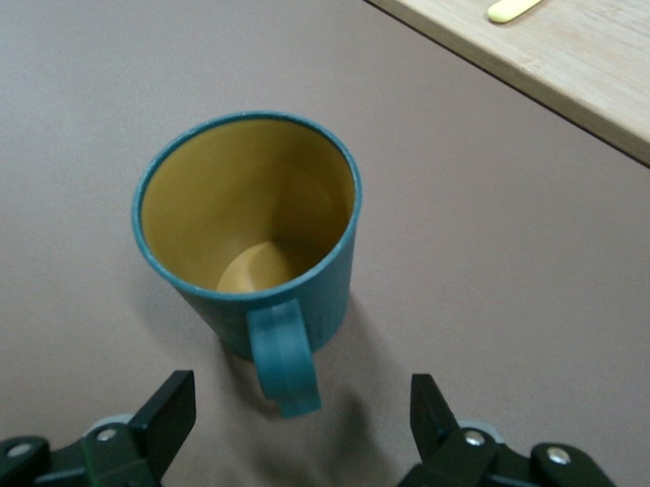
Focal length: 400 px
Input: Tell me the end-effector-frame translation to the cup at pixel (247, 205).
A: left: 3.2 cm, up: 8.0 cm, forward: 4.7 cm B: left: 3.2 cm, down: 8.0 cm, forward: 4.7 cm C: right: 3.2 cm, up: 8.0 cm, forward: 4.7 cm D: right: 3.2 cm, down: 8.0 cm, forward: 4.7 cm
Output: A
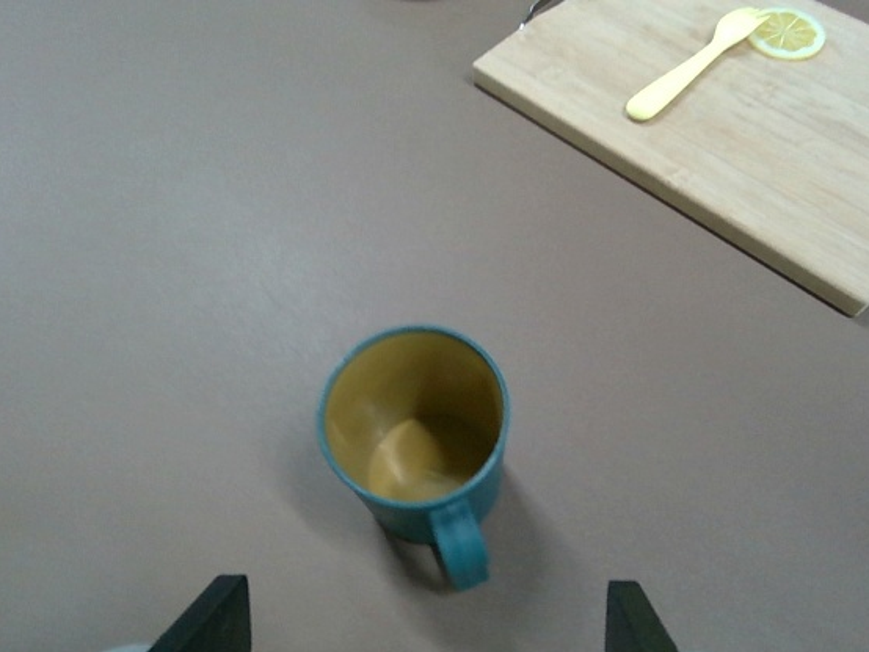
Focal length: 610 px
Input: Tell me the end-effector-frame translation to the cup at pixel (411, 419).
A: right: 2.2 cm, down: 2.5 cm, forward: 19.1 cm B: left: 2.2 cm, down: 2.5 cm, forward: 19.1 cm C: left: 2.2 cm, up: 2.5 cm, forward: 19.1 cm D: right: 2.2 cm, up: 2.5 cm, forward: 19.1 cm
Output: C
